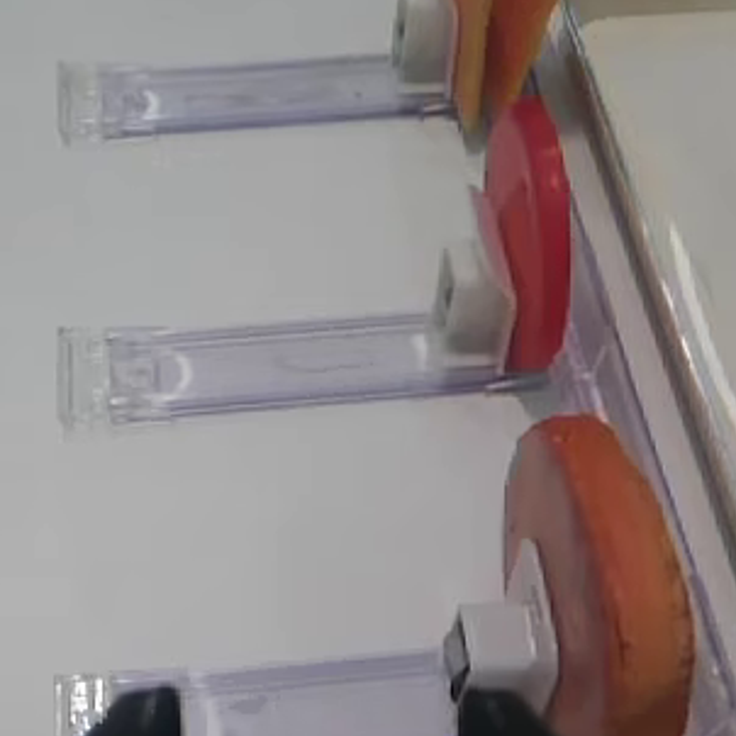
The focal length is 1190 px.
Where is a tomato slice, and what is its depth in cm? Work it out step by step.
Pixel: (527, 201)
Endpoints: (527, 93), (527, 371)
Apparent size = 371 - 93 = 278 px
Real size: about 8.3 cm
Depth = focal length * real size / apparent size = 1190 * 8.3 / 278 = 35.5 cm
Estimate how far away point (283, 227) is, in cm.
43.6
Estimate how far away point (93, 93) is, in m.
0.476
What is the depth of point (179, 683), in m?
0.337
